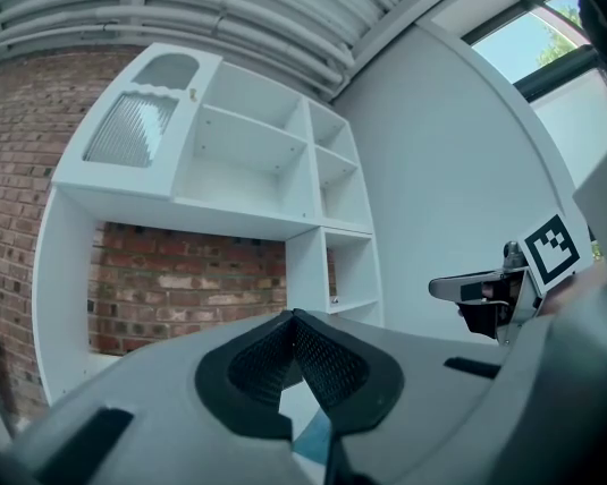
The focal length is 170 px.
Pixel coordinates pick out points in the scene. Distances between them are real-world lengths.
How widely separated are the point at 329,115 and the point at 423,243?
807mm

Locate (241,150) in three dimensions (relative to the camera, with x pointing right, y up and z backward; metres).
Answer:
(-0.230, 0.345, -0.558)

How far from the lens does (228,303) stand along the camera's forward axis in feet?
1.938

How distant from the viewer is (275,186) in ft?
2.387

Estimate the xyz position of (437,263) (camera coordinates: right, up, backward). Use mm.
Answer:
(651, -114, -739)

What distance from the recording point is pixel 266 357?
0.080 metres

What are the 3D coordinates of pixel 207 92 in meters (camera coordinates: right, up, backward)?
(-0.298, 0.474, -0.372)

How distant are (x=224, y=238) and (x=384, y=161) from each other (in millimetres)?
1029

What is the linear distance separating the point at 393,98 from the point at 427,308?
130.5 cm

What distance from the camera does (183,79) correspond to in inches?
11.96

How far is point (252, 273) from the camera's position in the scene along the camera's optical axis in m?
0.665

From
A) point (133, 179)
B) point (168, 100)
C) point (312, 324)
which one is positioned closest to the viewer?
point (312, 324)

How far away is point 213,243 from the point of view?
0.597 m

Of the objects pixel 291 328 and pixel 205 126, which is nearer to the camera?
pixel 291 328

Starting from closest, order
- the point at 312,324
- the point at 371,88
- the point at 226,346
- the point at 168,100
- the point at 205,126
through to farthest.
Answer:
the point at 226,346
the point at 312,324
the point at 168,100
the point at 205,126
the point at 371,88

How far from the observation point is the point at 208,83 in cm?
34.8

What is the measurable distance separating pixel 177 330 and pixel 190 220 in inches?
15.42

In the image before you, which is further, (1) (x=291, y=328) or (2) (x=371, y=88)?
(2) (x=371, y=88)

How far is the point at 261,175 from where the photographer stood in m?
0.697

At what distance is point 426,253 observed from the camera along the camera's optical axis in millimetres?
788

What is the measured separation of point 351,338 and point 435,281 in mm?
205

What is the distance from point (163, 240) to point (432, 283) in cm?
72.6

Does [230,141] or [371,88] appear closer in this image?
[230,141]
